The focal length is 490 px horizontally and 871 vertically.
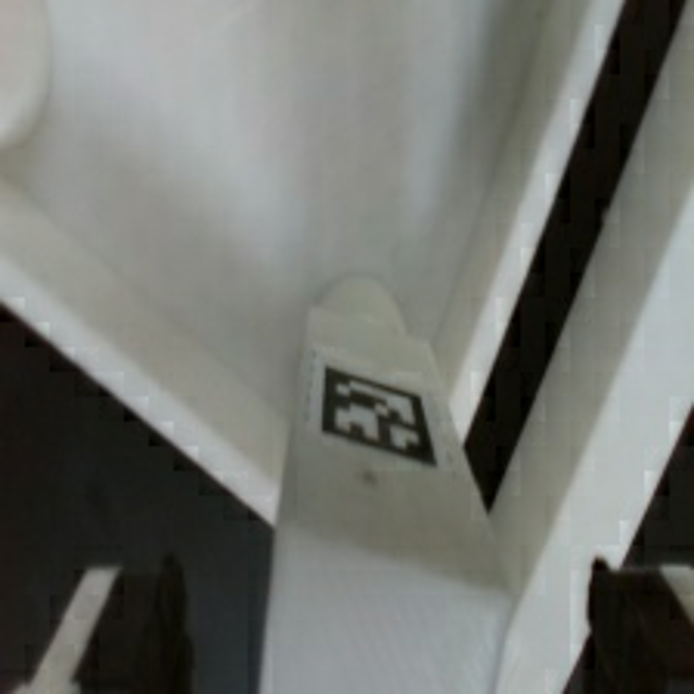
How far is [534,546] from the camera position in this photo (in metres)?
0.138

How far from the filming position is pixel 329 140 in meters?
0.142

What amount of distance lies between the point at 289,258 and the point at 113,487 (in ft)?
0.240

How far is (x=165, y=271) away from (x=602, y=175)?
131mm

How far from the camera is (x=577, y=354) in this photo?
0.142 meters

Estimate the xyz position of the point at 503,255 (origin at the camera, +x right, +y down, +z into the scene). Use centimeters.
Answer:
(3.7, -1.2, 11.9)

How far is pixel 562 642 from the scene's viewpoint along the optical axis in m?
0.136

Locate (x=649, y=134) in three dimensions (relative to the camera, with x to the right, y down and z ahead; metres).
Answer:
(0.083, -0.033, 0.138)

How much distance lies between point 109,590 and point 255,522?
0.088 meters

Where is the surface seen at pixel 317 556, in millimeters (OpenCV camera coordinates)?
(-4, 16, 63)

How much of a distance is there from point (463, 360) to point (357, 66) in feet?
0.182

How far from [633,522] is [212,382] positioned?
0.386 ft

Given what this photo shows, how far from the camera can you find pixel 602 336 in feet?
0.440

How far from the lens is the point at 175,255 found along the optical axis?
0.481 ft

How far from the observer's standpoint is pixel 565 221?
0.147 m

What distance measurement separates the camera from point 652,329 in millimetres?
123

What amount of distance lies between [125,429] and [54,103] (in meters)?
0.058

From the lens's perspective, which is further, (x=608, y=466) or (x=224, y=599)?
(x=224, y=599)

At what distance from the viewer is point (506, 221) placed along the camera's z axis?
120 millimetres

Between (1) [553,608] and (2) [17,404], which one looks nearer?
(1) [553,608]

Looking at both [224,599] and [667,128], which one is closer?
[667,128]
